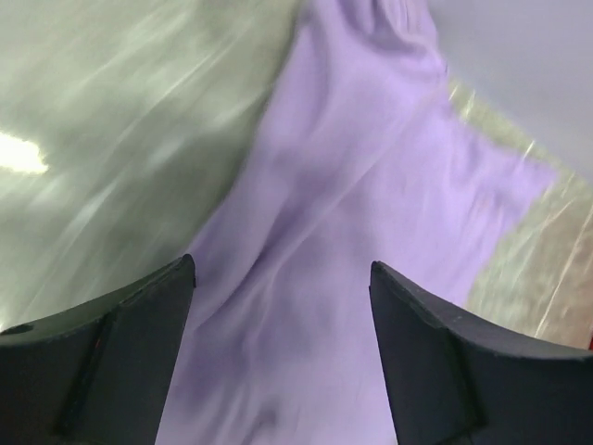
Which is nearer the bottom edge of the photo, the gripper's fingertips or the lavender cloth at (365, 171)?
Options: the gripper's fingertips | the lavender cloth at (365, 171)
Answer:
the gripper's fingertips
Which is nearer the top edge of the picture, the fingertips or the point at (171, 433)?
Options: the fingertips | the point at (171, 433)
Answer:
the fingertips
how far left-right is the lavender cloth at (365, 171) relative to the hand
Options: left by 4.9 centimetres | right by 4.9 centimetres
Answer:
right by 4.9 centimetres
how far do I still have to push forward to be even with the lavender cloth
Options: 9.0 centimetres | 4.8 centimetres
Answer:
9.0 centimetres
